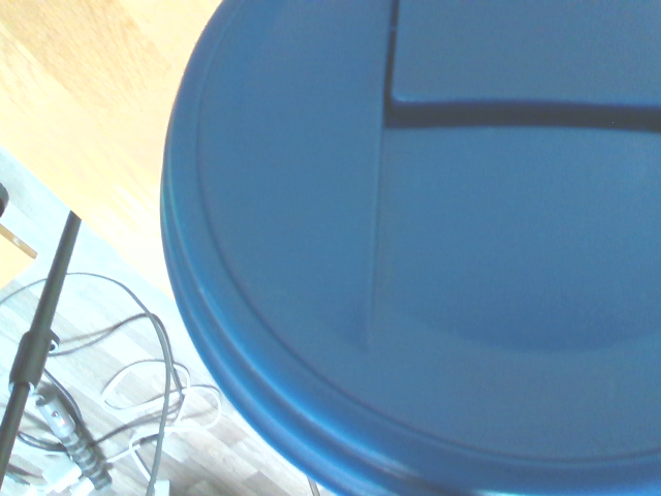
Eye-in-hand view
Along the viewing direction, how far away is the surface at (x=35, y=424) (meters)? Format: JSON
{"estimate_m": 1.870}
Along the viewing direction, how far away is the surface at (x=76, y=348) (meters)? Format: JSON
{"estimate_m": 1.692}
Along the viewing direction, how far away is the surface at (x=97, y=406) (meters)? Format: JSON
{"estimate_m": 1.837}
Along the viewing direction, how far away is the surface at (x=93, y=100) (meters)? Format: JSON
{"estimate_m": 0.360}
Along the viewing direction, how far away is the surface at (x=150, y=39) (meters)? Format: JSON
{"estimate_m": 0.349}
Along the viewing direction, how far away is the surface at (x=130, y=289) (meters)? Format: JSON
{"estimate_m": 1.612}
